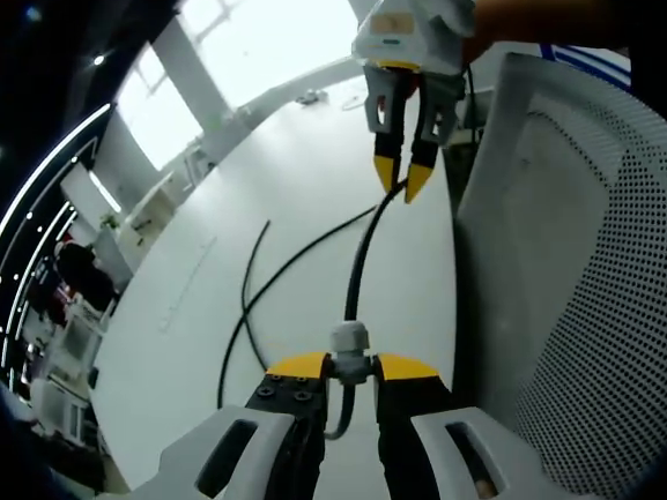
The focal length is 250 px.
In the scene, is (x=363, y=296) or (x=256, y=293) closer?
(x=363, y=296)

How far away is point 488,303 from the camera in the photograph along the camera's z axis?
21.7 cm

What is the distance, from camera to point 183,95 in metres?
2.11

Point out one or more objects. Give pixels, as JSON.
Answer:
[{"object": "cable gland", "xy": [349, 338]}]

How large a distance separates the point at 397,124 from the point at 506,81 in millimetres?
121

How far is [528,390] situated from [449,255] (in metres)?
0.19

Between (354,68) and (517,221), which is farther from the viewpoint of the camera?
(354,68)

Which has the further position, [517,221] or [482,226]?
[482,226]

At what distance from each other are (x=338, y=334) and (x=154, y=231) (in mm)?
4303

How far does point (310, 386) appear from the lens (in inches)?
3.24

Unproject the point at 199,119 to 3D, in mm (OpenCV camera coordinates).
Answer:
(-1673, -1569, 2366)

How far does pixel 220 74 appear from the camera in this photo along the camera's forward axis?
1.96 metres

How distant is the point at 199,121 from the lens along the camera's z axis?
239.4 cm

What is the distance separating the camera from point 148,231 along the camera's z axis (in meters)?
3.33

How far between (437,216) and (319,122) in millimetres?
749

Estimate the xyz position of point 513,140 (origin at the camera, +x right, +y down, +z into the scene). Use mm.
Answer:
(164, -101, 164)

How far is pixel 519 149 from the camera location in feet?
0.52

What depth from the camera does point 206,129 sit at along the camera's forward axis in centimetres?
247.3
